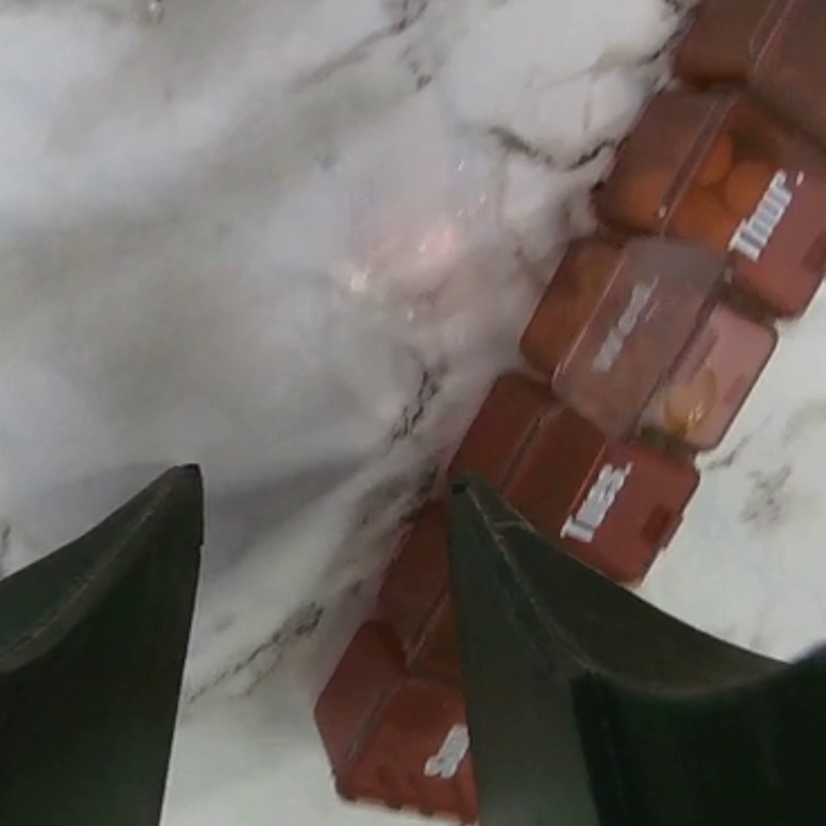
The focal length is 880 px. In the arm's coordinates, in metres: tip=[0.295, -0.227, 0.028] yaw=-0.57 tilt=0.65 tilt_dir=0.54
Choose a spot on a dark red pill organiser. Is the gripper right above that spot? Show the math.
Dark red pill organiser: at (815, 50)
Where the gripper would land: (299, 462)
Gap right in the image ≈ 0.080 m
Gap up in the image ≈ 0.072 m
Image right, in the arm's axes = (cos(yaw), sin(yaw)) = (cos(-0.57), sin(-0.57)) = (0.842, -0.540)
Image up, in the arm's axes = (-sin(yaw), cos(yaw)) = (0.540, 0.842)
Move = gap right × image right + gap up × image up = 0.080 × (0.842, -0.540) + 0.072 × (0.540, 0.842) = (0.106, 0.017) m
New position = tip + move = (0.295, -0.227) + (0.106, 0.017) = (0.401, -0.210) m
Length of the move = √(0.106² + 0.017²) = 0.107 m
Lined up (within 0.02 m)? 0.107 ≥ 0.02, so no
